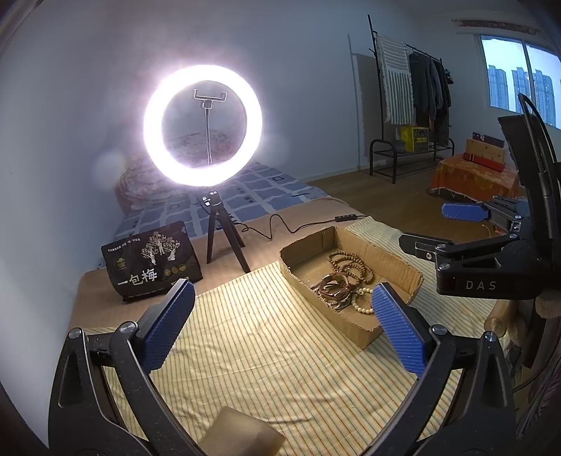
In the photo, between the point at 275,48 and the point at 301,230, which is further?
the point at 275,48

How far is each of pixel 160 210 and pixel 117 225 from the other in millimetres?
270

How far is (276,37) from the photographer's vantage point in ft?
4.43

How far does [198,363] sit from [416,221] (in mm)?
1377

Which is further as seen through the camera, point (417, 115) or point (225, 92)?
point (417, 115)

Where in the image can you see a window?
(519, 77)

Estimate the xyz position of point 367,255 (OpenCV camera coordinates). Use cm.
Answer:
(18.7, 7.3, 44.0)

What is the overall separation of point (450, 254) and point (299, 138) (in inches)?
74.58

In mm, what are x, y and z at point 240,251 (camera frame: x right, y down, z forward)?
(-96, 71, 502)

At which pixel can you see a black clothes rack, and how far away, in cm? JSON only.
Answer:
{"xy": [414, 105], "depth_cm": 172.6}

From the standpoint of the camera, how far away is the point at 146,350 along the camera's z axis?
0.06 m

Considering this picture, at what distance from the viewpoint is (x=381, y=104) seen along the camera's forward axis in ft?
5.20

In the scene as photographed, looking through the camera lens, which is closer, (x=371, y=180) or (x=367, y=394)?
(x=367, y=394)

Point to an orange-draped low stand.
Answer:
(473, 175)

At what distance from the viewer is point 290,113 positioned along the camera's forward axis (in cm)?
170.8

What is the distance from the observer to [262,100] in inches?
61.76

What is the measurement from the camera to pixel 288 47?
1.43 metres

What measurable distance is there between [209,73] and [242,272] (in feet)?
1.48

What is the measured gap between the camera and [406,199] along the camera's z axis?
1.46m

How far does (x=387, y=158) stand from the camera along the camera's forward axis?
2.28 m
